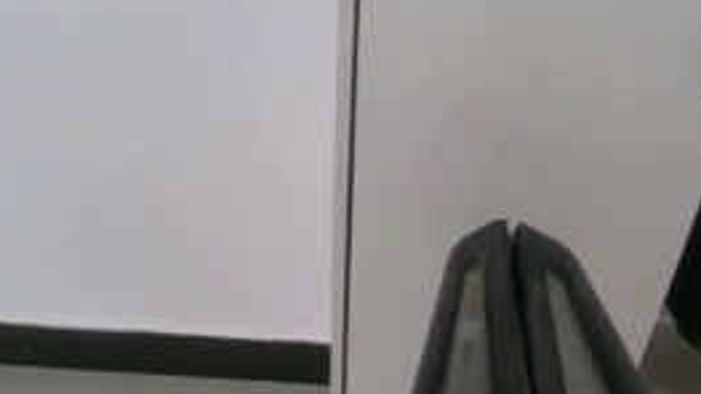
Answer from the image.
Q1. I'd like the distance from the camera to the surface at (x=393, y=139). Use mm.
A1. 522 millimeters

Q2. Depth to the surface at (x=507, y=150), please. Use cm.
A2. 52.5 centimeters

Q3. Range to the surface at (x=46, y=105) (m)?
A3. 0.850 meters

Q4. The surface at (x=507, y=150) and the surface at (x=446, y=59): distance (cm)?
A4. 7.2 centimeters

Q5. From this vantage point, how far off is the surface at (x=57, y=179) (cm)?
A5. 89.9 centimeters

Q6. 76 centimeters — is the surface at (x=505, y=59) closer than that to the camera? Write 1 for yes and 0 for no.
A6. 1

